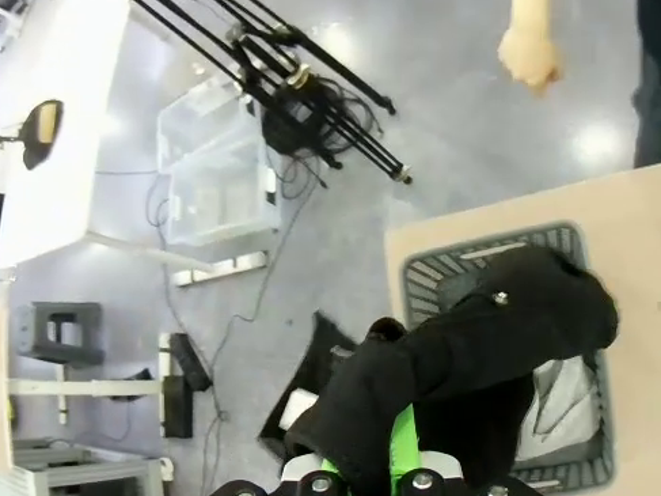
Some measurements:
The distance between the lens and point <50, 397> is 2.622 metres.
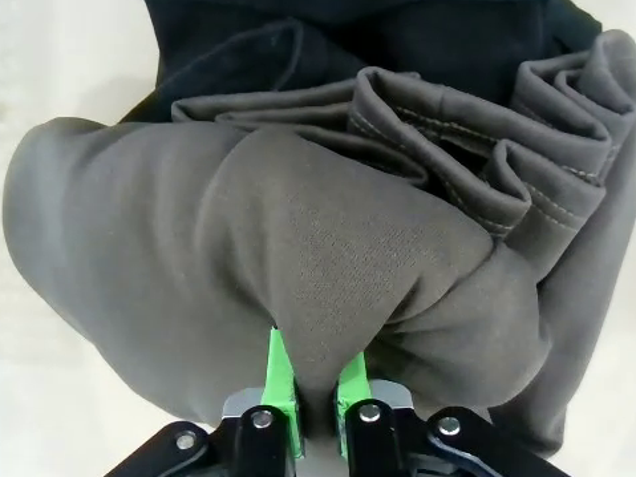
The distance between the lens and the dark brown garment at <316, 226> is 0.116 metres.
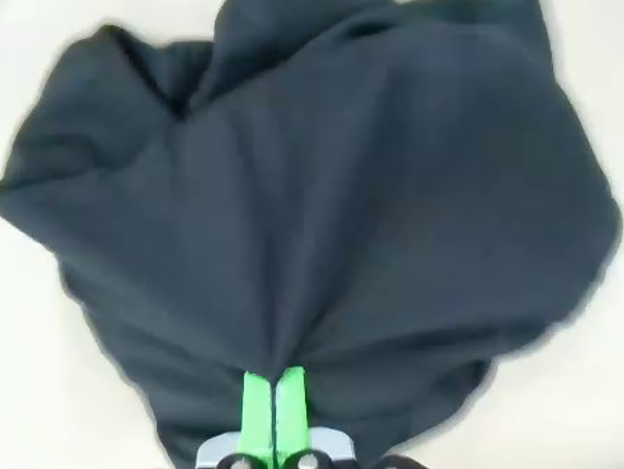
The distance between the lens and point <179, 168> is 0.161 metres.
